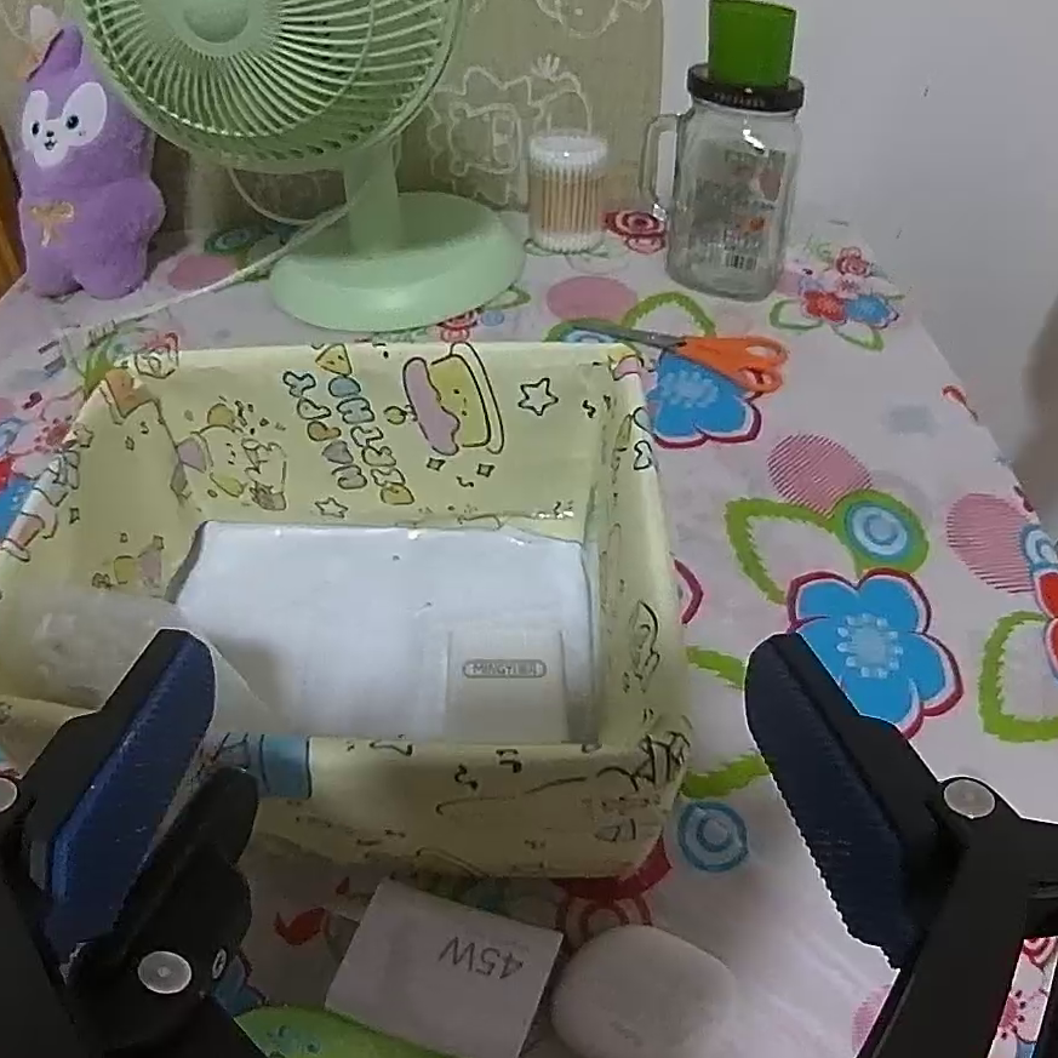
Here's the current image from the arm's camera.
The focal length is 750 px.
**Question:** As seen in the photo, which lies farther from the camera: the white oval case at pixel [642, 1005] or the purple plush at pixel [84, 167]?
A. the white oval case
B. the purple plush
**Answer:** B.

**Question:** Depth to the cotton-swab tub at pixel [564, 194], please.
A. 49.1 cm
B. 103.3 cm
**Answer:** A.

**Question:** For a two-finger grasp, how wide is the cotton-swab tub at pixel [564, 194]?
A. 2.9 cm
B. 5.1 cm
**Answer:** B.

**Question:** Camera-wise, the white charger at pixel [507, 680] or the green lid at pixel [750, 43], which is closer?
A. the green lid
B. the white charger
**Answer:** B.

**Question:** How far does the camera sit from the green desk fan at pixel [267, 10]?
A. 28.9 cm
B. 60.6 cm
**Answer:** A.

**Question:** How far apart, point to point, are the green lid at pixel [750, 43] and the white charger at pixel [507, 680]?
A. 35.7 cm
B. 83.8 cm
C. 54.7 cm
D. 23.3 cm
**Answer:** A.

